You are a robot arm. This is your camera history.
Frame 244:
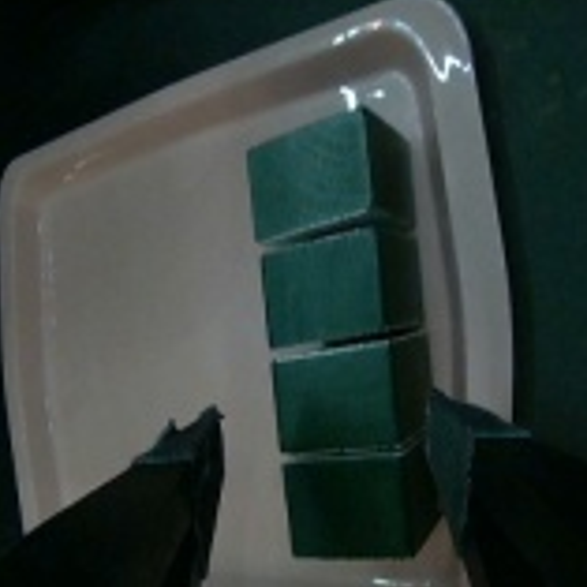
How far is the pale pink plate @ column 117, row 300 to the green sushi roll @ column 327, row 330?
11.1 cm.
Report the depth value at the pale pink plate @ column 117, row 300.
24.2 cm.
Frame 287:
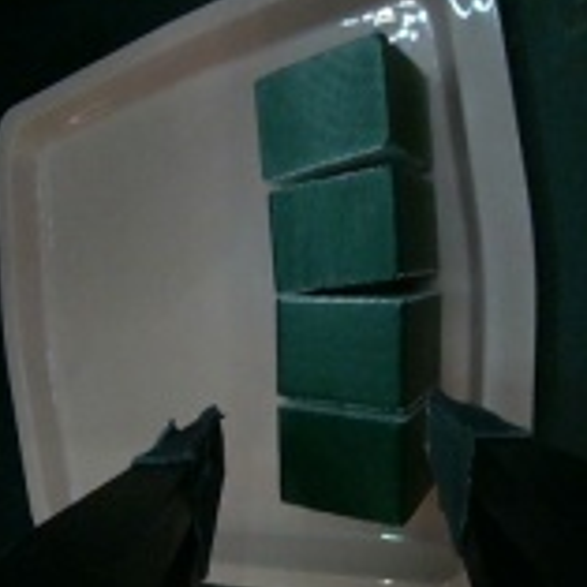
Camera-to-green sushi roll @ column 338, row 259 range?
15.9 cm.
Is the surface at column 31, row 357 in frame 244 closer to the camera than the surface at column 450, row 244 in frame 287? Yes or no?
No.
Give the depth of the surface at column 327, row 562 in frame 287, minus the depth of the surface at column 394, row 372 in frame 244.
3.2 cm.
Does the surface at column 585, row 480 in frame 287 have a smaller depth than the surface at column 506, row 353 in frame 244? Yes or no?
Yes.
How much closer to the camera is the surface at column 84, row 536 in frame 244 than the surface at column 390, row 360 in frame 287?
6.4 cm.
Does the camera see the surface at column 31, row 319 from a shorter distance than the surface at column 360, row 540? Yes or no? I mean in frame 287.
No.
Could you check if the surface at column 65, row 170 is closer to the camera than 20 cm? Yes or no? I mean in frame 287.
No.
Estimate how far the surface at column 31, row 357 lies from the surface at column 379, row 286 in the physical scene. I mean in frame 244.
17.2 cm.
